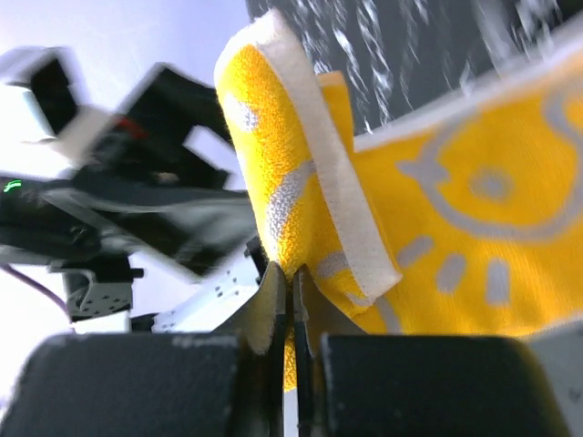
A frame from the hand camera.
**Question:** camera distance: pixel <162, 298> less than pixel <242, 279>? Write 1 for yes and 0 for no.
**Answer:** 0

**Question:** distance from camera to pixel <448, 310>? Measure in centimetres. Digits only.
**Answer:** 16.9

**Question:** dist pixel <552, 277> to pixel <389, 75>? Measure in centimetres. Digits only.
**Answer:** 23.8

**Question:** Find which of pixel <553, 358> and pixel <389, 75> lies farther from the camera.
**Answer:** pixel <389, 75>

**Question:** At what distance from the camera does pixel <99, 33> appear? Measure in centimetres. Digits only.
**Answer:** 59.7

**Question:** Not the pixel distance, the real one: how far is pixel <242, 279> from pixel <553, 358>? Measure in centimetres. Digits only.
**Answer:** 34.9

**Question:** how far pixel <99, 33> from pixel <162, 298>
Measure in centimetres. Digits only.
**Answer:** 51.2

